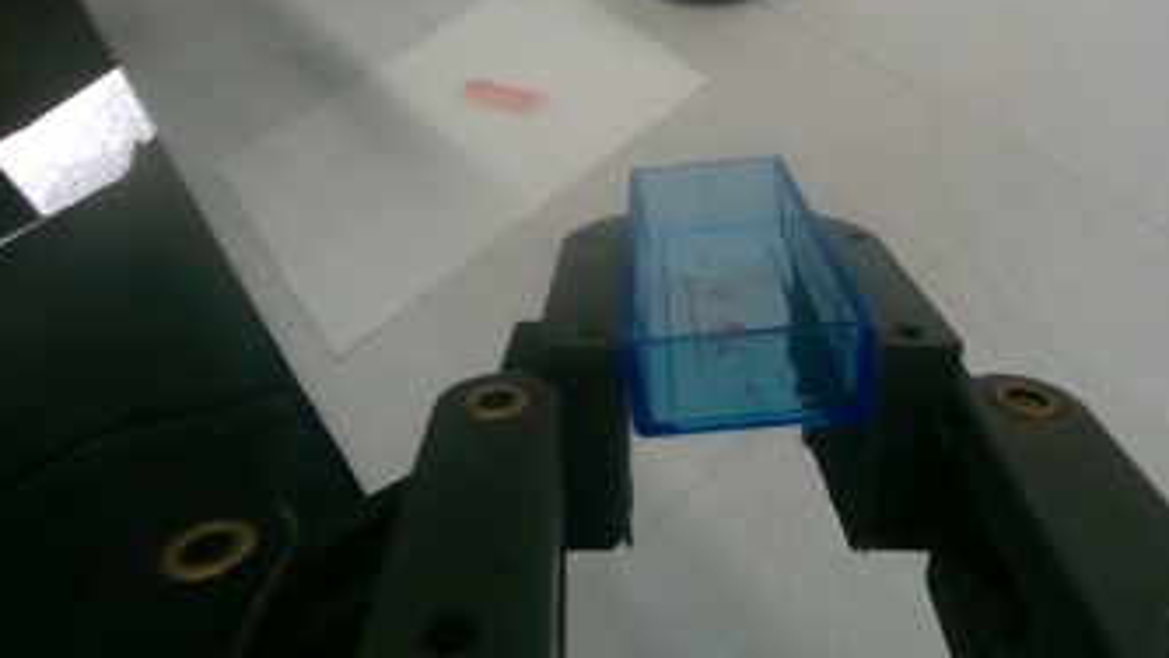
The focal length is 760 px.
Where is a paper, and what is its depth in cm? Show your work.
Pixel: (404, 176)
Opposite edges: (279, 259), (640, 31)
Size in pixels = sqrt((640 - 279)^2 + (259 - 31)^2) = 427 px
Physical size ≈ 14.7 cm
Depth = focal length * physical size / size in pixels = 760 * 14.7 / 427 = 26.2 cm
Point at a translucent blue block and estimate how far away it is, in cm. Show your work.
Pixel: (785, 330)
Opposite edges: (630, 301), (854, 287)
Size in pixels = sqrt((854 - 630)^2 + (301 - 287)^2) = 224 px
Physical size ≈ 2.4 cm
Depth = focal length * physical size / size in pixels = 760 * 2.4 / 224 = 8.1 cm
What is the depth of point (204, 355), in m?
0.230
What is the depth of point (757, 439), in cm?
18.7
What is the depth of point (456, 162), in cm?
25.8
